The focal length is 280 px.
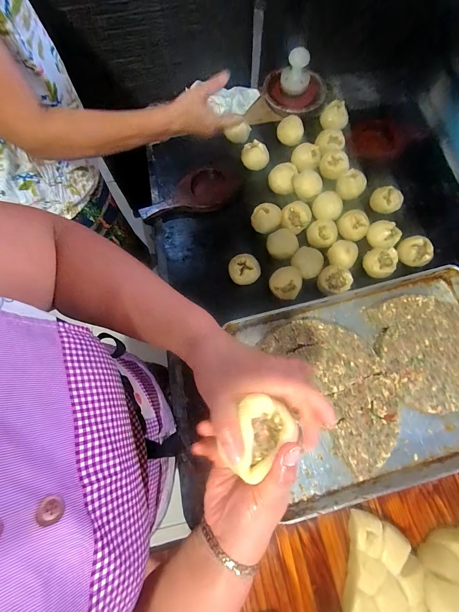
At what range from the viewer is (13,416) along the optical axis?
0.182 meters

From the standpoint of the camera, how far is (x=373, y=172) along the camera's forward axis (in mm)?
933

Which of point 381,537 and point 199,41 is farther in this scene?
point 199,41

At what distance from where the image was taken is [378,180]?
924mm

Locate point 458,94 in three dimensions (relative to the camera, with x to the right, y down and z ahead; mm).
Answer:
(661, -612, 819)

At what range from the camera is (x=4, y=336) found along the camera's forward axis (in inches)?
7.77

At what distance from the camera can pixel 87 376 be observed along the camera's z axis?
0.865 ft

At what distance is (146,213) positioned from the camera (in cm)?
76.9

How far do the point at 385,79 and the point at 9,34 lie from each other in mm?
989

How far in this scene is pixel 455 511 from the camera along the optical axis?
1.818ft

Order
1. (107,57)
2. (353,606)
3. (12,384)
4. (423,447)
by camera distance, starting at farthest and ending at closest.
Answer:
1. (107,57)
2. (423,447)
3. (353,606)
4. (12,384)

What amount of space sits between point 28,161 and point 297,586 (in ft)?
3.075

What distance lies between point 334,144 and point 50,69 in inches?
26.96

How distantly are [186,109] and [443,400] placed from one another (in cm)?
75.9

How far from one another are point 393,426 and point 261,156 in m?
0.736

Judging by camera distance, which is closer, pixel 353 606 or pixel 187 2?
pixel 353 606

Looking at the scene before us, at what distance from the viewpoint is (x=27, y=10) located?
456 mm

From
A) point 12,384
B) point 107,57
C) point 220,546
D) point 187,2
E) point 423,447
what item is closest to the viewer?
point 12,384

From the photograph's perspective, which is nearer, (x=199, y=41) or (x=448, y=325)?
(x=448, y=325)

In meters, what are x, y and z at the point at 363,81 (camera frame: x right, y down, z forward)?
(0.432, -0.723, 0.911)

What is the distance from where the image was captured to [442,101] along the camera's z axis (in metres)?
0.849

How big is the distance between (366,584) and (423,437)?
298 mm

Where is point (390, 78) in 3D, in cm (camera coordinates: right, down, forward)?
(50.0, -70.5, 88.0)
